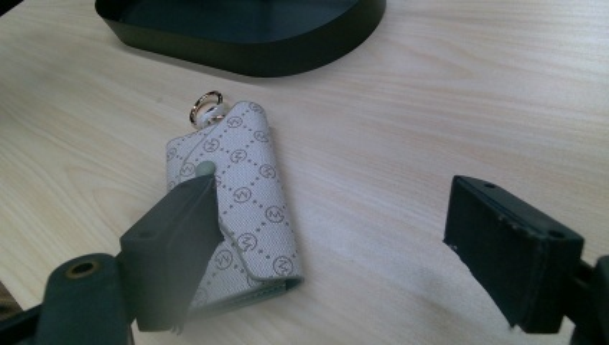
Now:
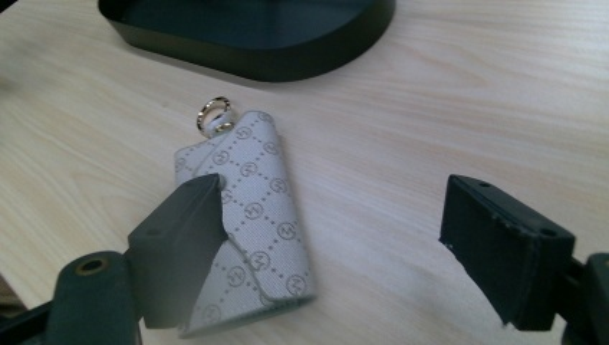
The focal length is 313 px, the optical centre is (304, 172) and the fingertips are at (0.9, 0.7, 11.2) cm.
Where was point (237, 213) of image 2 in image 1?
[226, 197]
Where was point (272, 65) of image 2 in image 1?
[264, 59]
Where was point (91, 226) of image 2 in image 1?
[82, 218]
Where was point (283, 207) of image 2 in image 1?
[272, 192]
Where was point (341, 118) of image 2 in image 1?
[331, 110]
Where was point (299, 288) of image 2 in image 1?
[286, 269]
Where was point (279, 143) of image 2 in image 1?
[269, 132]
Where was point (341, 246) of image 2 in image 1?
[329, 232]
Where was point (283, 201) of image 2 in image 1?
[272, 186]
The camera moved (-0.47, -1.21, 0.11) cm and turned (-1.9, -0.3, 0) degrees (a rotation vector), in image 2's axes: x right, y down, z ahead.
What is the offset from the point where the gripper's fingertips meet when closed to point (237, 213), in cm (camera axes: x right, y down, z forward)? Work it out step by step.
Match in image 1: (226, 197)
Lens distortion: small
Corrected for the turn = (226, 197) rotated by (1.9, 0.3, 0) degrees = (228, 187)
Shift in y = 187 − 213 = -26 px
Pixels from centre = 187 − 172 = 15 px
Depth = (focal length × move down − pixels from centre × move ahead) ÷ shift = (313 × (-1.21) − 15 × 0.11) ÷ (-26) = (-378.73 − 1.65) ÷ (-26) = -380.38 ÷ (-26) = 14.6 cm
Right of the camera = (x − centre x) × depth ÷ focal length = (237 − 304) × 14.6 ÷ 313 = -3.1 cm
Down from the camera = (y − centre y) × depth ÷ focal length = (213 − 172) × 14.6 ÷ 313 = 1.9 cm
From the fingertips = (right, down, depth) − fingertips = (-3.1, 1.9, 14.6) − (0.9, 0.7, 11.2) = (-4.0, 1.2, 3.4) cm
Between the fingers? no
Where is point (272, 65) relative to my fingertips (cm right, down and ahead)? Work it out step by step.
Match in image 1: (264, 59)
Lens distortion: small
Corrected for the turn = (264, 59) rotated by (1.9, 0.3, 0) degrees = (265, 47)
Shift in y = 47 − 65 = -18 px
Pixels from centre = 47 − 172 = -125 px
Depth = (focal length × move down − pixels from centre × move ahead) ÷ shift = (313 × (-1.21) − (-125) × 0.11) ÷ (-18) = (-378.73 − (-13.75)) ÷ (-18) = -364.98 ÷ (-18) = 20.3 cm
Right of the camera = (x − centre x) × depth ÷ focal length = (272 − 304) × 20.3 ÷ 313 = -2.1 cm
Down from the camera = (y − centre y) × depth ÷ focal length = (65 − 172) × 20.3 ÷ 313 = -6.9 cm
From the fingertips = (right, down, depth) − fingertips = (-2.1, -6.9, 20.3) − (0.9, 0.7, 11.2) = (-3.0, -7.6, 9.1) cm
Between the fingers? no
